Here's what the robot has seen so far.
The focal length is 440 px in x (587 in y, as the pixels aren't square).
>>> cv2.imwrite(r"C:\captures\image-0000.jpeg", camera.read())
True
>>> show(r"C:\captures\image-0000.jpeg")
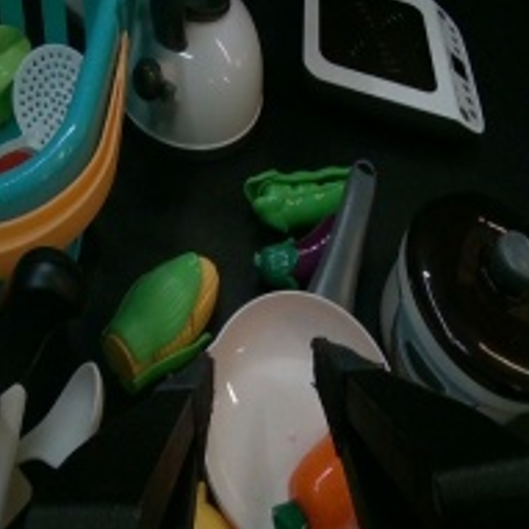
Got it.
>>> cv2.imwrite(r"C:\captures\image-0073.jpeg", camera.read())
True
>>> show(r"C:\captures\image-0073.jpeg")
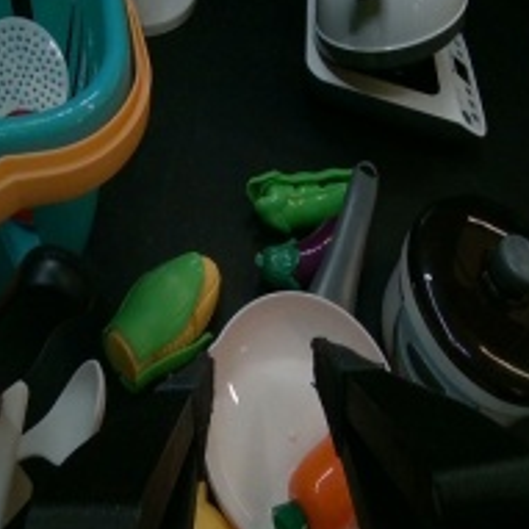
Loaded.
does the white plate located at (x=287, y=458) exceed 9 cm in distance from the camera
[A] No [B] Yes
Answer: [B]
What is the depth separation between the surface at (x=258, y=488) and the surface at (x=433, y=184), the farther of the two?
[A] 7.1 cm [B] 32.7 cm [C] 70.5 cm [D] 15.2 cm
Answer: [D]
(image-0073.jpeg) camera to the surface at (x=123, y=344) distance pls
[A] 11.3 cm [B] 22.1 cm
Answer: [B]
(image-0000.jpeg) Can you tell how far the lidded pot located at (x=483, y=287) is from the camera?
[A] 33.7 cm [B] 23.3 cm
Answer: [B]
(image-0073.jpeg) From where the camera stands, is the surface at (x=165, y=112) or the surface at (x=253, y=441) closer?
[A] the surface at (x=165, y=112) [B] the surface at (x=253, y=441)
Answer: [B]
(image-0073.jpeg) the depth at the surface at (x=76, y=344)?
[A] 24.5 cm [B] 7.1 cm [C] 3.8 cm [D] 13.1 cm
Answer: [A]
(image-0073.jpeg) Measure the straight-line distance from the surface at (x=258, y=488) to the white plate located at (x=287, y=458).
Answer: 2.0 cm
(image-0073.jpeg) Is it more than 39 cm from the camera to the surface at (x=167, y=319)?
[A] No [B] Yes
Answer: [A]
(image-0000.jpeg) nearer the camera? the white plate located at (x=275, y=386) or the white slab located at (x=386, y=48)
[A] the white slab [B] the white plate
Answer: [B]
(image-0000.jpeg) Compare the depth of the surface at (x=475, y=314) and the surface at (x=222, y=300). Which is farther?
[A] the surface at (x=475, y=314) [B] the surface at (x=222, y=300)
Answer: [B]
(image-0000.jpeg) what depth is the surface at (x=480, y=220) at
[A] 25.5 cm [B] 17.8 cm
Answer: [A]
